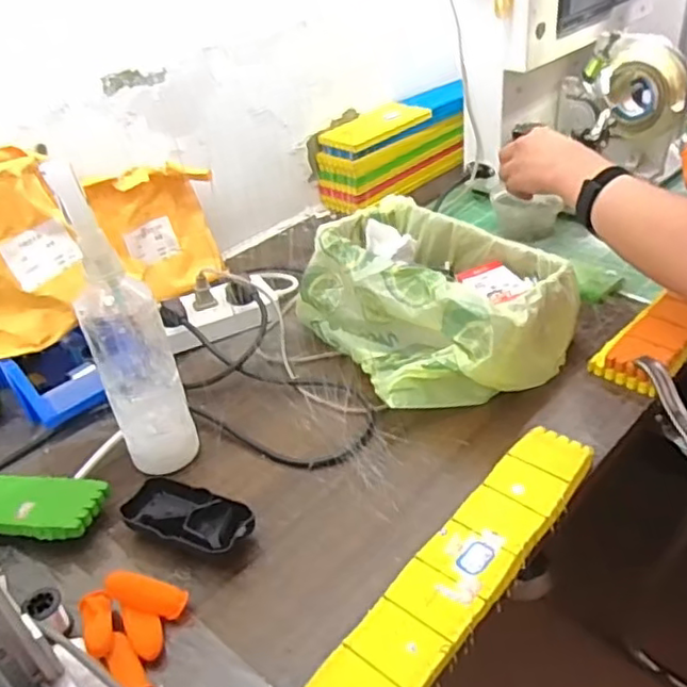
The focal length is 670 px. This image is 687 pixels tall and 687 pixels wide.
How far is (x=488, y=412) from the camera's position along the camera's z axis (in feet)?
2.11

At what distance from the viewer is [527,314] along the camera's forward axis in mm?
611

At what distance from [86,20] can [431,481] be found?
0.60 m

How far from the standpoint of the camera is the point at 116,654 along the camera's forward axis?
0.46m

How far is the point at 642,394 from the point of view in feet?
2.09

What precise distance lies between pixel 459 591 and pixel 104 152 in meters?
0.62

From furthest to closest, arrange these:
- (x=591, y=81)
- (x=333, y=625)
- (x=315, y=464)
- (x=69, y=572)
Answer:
1. (x=591, y=81)
2. (x=315, y=464)
3. (x=69, y=572)
4. (x=333, y=625)

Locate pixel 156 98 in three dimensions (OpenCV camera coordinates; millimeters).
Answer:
(-221, -288, 808)

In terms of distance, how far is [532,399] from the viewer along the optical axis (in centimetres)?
65.2

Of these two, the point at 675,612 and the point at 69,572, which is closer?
the point at 69,572

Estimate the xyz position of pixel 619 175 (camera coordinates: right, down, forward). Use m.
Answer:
(0.289, -0.176, 0.707)

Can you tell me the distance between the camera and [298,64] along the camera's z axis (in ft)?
3.10

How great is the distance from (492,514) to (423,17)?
0.83 m

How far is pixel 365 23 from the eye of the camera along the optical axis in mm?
998

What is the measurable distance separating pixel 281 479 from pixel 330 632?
6.09 inches

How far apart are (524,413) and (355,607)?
0.824 ft

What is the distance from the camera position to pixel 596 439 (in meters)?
0.60

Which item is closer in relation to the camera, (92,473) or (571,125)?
(92,473)

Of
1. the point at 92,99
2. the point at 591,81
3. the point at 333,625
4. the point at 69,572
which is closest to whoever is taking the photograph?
the point at 333,625

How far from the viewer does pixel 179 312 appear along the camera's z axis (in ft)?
2.45

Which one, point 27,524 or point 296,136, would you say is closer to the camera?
point 27,524

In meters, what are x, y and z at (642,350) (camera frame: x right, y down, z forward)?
(0.293, 0.008, 0.653)

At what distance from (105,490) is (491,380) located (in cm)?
35.6
